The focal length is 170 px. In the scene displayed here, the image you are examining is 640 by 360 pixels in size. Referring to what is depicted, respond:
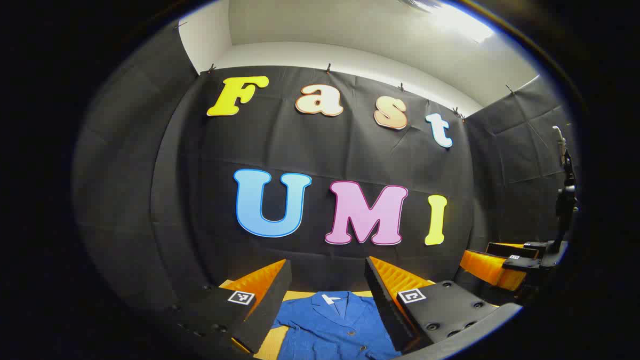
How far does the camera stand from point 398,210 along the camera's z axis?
0.672m

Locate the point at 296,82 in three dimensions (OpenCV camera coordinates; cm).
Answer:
(-12.1, -55.5, 72.4)

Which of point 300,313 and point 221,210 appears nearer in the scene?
point 300,313

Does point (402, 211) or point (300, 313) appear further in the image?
point (402, 211)

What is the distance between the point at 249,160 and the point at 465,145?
117.4cm

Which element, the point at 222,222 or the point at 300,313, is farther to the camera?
the point at 222,222

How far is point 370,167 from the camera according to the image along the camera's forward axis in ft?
2.282

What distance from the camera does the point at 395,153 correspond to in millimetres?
703

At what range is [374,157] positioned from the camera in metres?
0.701

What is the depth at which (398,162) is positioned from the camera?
698mm

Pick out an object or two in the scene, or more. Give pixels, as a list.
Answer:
- blue shirt (334, 327)

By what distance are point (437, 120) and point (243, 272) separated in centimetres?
134.0

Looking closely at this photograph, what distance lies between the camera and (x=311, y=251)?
65.0cm

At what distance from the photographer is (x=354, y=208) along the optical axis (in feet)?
2.195

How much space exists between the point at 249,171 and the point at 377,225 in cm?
60.0

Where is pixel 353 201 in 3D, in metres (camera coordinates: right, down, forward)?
(0.137, 0.097, 0.672)

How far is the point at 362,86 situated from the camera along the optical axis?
74.1 cm

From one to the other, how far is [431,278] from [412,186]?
627 millimetres
